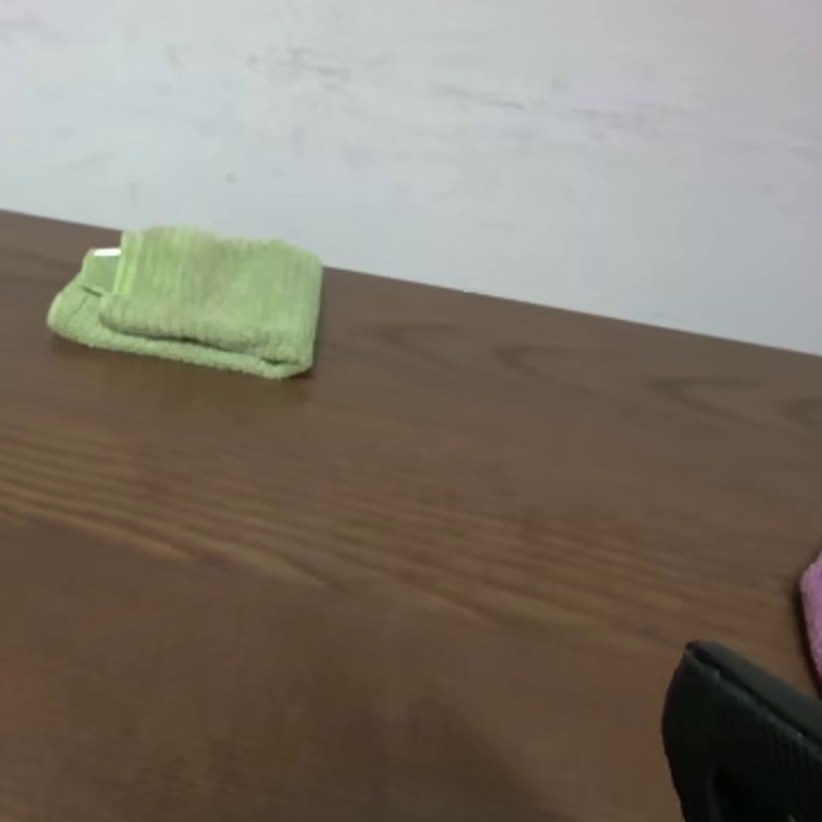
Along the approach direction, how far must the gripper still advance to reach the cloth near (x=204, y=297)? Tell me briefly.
The axial distance from the jaws to the cloth near (x=204, y=297) is 39 centimetres.
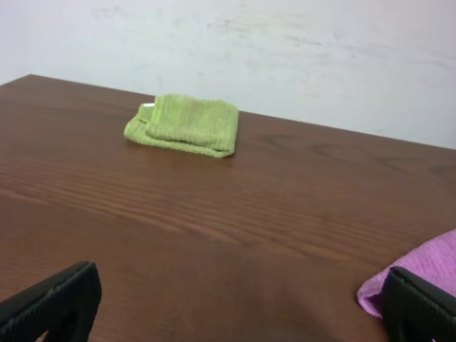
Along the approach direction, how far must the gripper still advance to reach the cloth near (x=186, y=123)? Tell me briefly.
The axial distance from the jaws to the cloth near (x=186, y=123) is 39 centimetres.
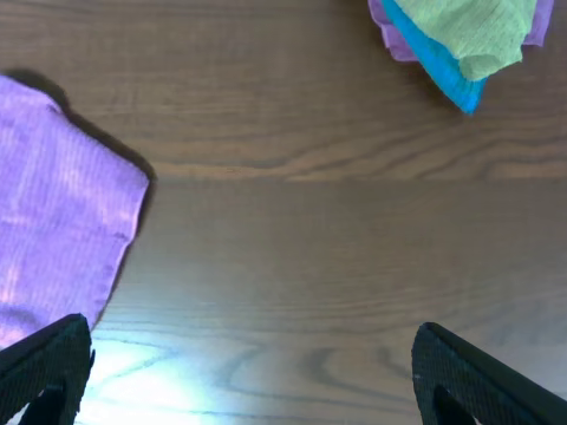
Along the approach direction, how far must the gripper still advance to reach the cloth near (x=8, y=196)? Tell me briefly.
The axial distance from the jaws to the cloth near (x=8, y=196) is 32 centimetres.
